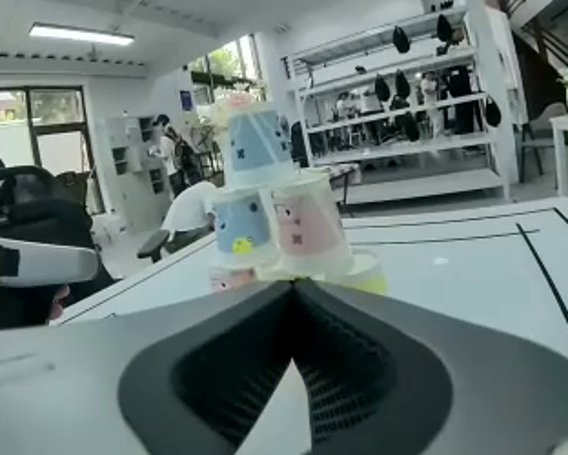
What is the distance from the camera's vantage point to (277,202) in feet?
0.848

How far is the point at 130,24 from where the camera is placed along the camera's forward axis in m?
2.649

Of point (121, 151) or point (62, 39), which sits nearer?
point (62, 39)

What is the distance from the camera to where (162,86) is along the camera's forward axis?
4781mm

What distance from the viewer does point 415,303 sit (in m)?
0.301

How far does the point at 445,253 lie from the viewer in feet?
1.223

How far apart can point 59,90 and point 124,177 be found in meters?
1.855

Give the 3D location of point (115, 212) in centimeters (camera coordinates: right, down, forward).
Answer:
(-271.5, -13.2, 416.2)

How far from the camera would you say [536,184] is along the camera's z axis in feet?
7.064

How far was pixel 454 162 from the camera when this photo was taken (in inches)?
125.59

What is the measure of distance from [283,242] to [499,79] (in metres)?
3.102

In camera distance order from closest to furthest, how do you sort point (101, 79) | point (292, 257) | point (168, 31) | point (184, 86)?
point (292, 257) < point (168, 31) < point (101, 79) < point (184, 86)

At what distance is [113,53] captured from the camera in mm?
3442

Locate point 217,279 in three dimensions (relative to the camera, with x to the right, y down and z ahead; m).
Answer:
(-0.077, 0.062, 0.331)

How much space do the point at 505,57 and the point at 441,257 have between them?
5.038m

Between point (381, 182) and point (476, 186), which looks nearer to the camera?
point (476, 186)

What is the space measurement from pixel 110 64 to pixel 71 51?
34.29 inches

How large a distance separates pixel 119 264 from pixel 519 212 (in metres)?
3.520

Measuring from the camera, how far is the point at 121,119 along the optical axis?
3.757 m

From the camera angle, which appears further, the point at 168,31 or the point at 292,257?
the point at 168,31

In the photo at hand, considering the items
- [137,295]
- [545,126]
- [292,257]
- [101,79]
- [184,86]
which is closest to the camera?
[292,257]

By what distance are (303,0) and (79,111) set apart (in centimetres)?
402.4

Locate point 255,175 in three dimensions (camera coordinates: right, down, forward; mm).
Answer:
(-28, -50, 265)
